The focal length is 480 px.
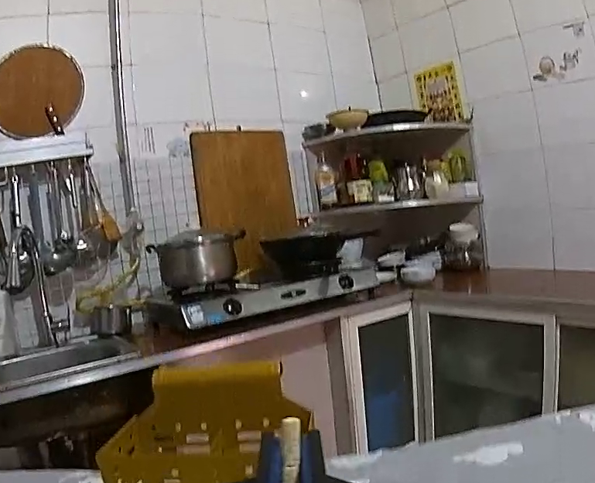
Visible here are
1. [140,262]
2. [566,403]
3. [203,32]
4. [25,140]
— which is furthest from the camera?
[203,32]

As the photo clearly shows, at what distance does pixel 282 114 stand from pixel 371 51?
742mm

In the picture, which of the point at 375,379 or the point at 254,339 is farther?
the point at 375,379

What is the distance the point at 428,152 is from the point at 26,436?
1.91 metres

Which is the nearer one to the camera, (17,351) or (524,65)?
(17,351)

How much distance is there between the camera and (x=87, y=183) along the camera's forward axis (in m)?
1.54

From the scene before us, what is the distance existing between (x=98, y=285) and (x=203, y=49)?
1054 millimetres

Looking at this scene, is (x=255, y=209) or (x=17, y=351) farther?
(x=255, y=209)

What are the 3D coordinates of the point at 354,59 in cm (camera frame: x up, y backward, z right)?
(95.7, -236.5, 29.6)

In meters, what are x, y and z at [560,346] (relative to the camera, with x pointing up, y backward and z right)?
(-0.270, -1.186, 0.751)

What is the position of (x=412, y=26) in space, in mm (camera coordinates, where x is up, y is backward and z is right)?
(1095, -2184, 566)

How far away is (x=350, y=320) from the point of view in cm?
148.1

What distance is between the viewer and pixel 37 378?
96.8 centimetres

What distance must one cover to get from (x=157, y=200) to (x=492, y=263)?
4.671 ft

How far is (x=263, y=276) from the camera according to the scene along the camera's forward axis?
167.2cm

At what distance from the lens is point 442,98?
6.899 feet

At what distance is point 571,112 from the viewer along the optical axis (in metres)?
1.60

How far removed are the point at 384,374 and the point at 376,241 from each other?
81.4 cm

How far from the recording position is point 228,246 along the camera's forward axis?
1468 mm

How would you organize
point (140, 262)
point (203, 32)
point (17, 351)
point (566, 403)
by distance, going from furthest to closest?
point (203, 32) → point (140, 262) → point (17, 351) → point (566, 403)

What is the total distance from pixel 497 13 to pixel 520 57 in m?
0.24

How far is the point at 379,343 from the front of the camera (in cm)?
155.2

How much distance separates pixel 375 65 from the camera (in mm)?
2425
